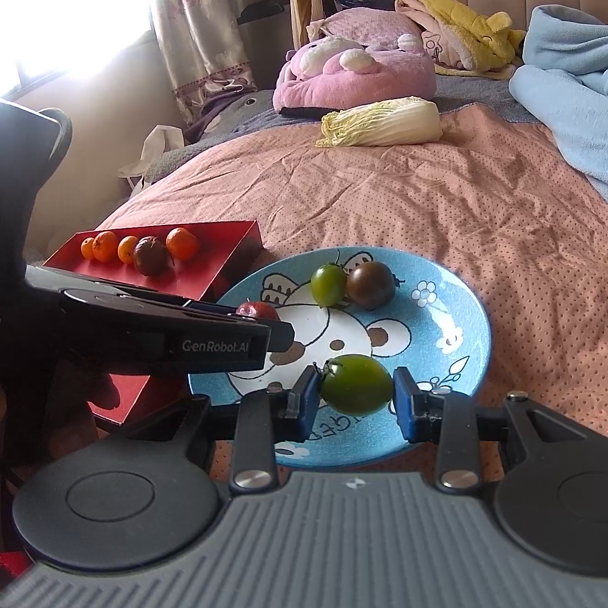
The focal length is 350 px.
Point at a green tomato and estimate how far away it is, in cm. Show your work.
Position in the image: (356, 385)
Edges: (354, 415), (360, 354)
Span in the image = sqrt((360 - 354)^2 + (415 - 354)^2) = 61 px
True span ≈ 2.4 cm
Depth = focal length * true span / span in the image = 350 * 2.4 / 61 = 13.8 cm
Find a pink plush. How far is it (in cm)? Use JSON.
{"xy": [330, 72], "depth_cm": 61.2}
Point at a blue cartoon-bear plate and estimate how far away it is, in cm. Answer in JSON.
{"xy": [434, 328], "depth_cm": 25.3}
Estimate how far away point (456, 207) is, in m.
0.36
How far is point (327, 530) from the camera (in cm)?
4.4
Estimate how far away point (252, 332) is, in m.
0.14
